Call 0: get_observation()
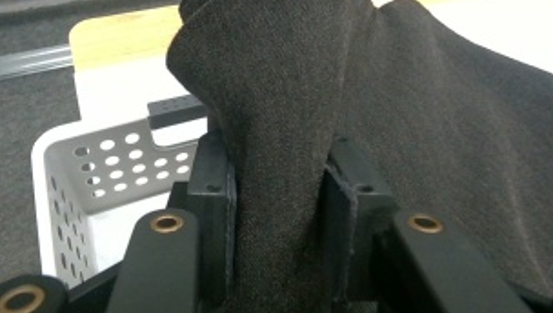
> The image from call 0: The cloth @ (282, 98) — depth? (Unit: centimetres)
Looks like 8.6 cm.
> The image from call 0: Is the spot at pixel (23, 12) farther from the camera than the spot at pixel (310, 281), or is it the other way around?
The spot at pixel (23, 12), it's more distant.
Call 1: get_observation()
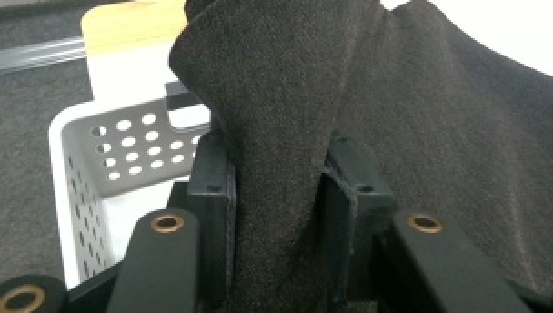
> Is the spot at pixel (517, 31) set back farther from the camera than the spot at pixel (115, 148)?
Yes.
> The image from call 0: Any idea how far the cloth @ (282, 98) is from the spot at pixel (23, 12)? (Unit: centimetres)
About 147.5 cm apart.
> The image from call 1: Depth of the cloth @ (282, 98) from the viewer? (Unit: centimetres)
Approximately 8.6 cm.
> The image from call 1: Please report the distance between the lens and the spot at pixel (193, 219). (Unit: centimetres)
The camera is 7.3 cm from the spot at pixel (193, 219).
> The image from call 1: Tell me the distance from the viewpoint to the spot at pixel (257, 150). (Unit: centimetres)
It's roughly 8.6 cm from the lens.
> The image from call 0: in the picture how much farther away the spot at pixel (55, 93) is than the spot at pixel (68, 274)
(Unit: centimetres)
The spot at pixel (55, 93) sits 91.3 cm further back.
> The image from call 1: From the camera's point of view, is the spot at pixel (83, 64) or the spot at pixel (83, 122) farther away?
That would be the spot at pixel (83, 64).
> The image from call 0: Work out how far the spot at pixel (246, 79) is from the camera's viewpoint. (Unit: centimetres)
Roughly 8.7 cm.
